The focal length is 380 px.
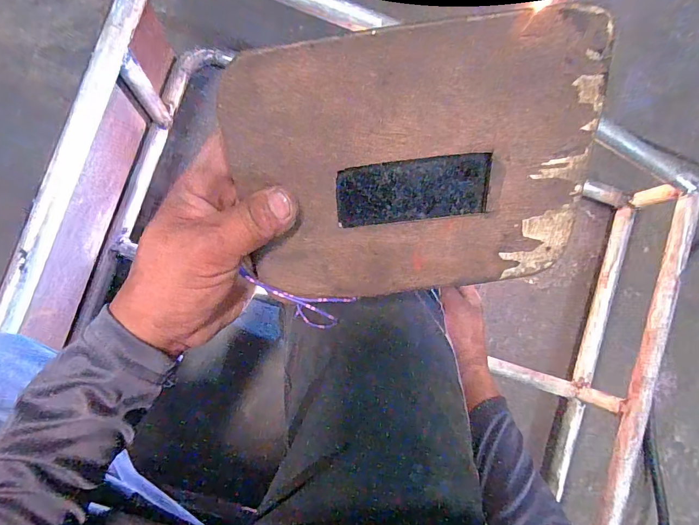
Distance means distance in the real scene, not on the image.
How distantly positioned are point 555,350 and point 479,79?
57.4cm

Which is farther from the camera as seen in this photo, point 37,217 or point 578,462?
point 578,462

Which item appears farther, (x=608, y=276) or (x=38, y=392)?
(x=608, y=276)

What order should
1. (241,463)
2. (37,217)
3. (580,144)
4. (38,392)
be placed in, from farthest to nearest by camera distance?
(241,463) > (37,217) > (580,144) > (38,392)

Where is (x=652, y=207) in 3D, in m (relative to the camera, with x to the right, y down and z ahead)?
(0.526, -0.095, 0.686)

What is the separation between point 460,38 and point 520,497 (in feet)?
1.21

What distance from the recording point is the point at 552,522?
326 millimetres

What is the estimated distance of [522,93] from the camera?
21.2 cm

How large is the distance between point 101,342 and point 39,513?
9.3 cm

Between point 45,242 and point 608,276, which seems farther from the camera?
point 608,276

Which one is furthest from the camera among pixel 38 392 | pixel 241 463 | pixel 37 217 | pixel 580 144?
pixel 241 463

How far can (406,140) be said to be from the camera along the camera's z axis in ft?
0.72

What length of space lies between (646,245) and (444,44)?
682 mm

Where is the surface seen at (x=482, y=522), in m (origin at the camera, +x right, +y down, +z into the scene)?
(0.111, 0.219, 0.315)

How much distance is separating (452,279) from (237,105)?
6.92 inches

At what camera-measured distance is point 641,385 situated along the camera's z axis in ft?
1.71

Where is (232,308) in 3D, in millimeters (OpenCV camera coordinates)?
(-78, 31, 248)

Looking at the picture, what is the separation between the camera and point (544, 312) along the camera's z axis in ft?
2.14

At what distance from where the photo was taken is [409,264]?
26.0 cm

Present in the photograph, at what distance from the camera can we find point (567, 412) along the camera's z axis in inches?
23.98

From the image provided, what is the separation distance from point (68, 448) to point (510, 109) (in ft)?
1.00

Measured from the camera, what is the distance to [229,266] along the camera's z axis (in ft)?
0.69

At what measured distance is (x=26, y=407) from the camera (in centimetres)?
19.1
